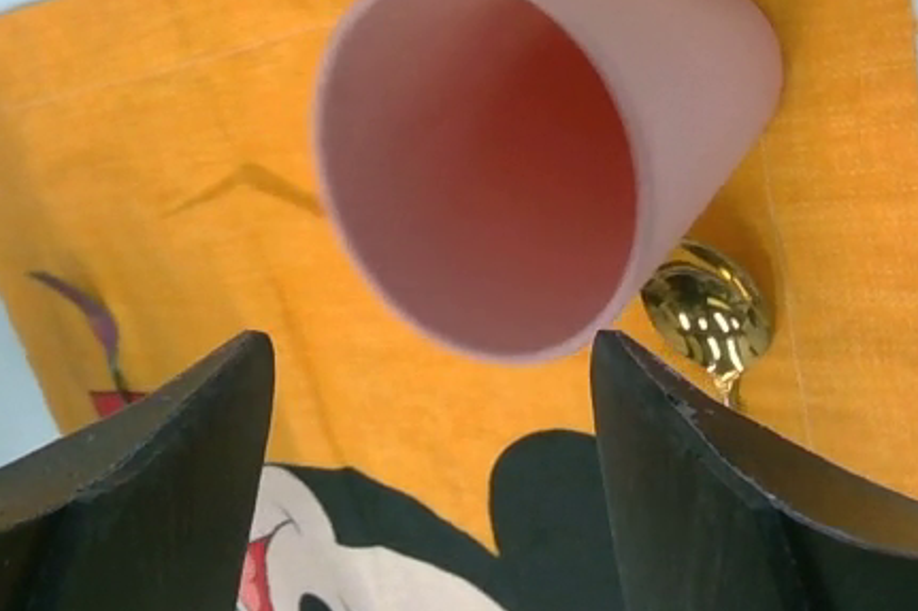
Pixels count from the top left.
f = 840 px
Suppose this photo were printed on window glass so it reads correctly from indoors. Seen from indoors, is the polished gold metal spoon at (710, 314) to the left or right of the pink cup at (529, 124)?
Answer:
right
From the camera's perspective, should a hand pushing the polished gold metal spoon at (710, 314) sideways toward the gripper start on its left or right side?
Answer:
right
If you index the photo as a matrix with rows counted from the top, does the polished gold metal spoon at (710, 314) sit in a later row than the pink cup at (529, 124)?
Answer:
yes
